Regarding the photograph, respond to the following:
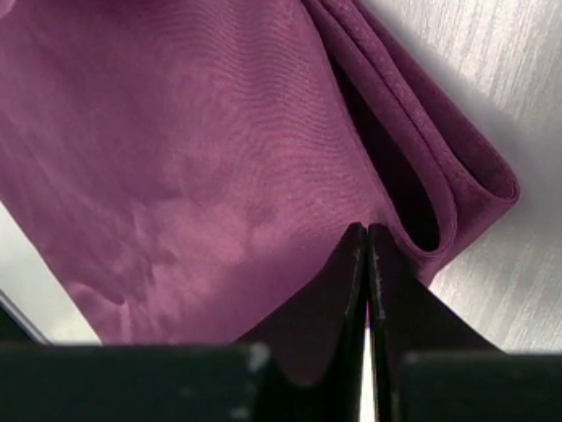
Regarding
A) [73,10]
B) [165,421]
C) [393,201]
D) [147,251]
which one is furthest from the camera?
[147,251]

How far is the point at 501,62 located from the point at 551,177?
2.4 centimetres

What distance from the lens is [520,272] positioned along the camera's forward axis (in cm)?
13.3

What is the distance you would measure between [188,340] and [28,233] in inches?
4.75

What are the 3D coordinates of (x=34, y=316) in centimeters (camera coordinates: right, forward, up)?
(-15.6, 44.0, -6.6)

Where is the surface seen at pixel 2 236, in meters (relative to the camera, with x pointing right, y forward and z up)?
(-0.165, 0.409, -0.014)

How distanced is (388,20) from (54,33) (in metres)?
0.14

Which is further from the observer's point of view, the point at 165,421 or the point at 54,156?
the point at 54,156

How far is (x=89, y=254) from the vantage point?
30.1 cm

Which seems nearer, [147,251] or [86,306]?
[147,251]

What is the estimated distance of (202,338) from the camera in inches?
9.95

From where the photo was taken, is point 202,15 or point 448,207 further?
point 202,15

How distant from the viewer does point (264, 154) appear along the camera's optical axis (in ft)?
0.56

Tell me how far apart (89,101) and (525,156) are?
0.17 m

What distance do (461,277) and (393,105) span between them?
0.04m

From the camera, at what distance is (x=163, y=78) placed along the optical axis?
0.627 ft

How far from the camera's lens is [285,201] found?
0.17 m

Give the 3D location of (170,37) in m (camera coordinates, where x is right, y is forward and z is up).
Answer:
(-0.030, 0.179, 0.048)

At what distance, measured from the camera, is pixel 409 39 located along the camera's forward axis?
0.13 m

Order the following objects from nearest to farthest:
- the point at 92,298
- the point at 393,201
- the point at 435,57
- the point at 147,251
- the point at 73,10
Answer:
the point at 435,57
the point at 393,201
the point at 73,10
the point at 147,251
the point at 92,298

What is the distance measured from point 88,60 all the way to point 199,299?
93mm

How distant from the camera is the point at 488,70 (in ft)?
0.38

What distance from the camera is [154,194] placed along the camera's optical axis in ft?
0.75
